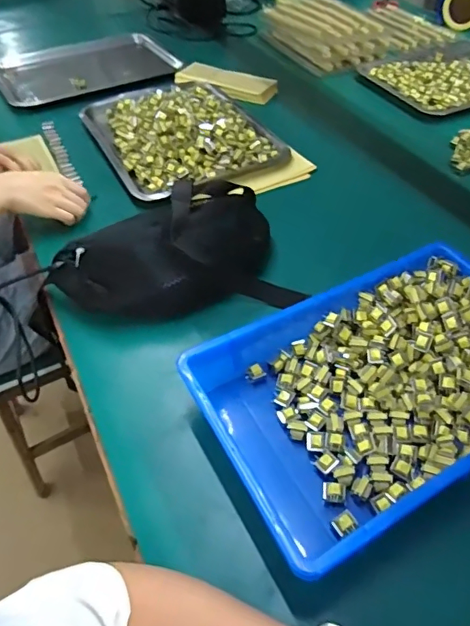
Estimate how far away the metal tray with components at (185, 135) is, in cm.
90.4
